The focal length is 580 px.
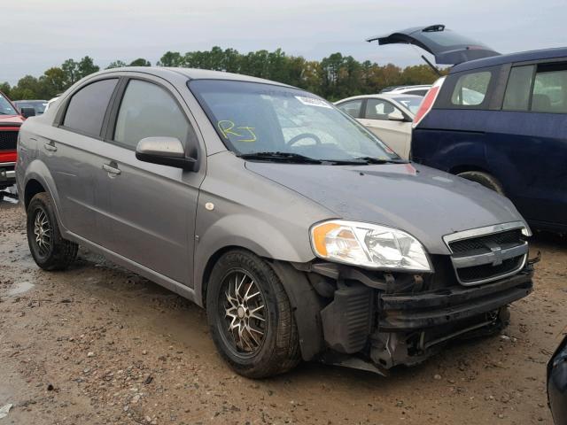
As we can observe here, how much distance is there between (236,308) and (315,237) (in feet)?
2.25

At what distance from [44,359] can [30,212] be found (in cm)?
214

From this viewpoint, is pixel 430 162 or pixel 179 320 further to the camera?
pixel 430 162

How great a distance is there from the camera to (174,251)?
11.6 feet

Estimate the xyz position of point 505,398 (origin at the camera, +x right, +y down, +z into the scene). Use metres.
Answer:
(1.16, 0.98, 3.01)

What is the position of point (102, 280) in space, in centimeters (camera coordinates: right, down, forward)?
(-157, 59, 498)

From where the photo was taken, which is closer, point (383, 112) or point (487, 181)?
point (487, 181)

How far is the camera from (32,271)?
5.27m

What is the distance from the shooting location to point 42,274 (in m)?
5.17

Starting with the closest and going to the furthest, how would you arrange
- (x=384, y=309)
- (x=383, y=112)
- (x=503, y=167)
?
(x=384, y=309), (x=503, y=167), (x=383, y=112)

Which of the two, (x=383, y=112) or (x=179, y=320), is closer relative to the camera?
(x=179, y=320)

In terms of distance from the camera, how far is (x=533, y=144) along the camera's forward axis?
542 cm

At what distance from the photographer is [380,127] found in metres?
9.25

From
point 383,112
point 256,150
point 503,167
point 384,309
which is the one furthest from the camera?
point 383,112

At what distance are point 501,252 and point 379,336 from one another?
2.87 ft

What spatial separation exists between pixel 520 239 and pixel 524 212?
2.34 m

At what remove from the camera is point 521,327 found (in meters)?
3.93

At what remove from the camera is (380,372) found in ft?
9.47

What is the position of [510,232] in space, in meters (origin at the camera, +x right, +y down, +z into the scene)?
(1.31, 0.12, 3.33)

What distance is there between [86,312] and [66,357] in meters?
0.77

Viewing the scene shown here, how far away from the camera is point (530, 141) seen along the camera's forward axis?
5438 mm

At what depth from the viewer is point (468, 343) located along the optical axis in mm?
3369

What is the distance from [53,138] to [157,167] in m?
1.57
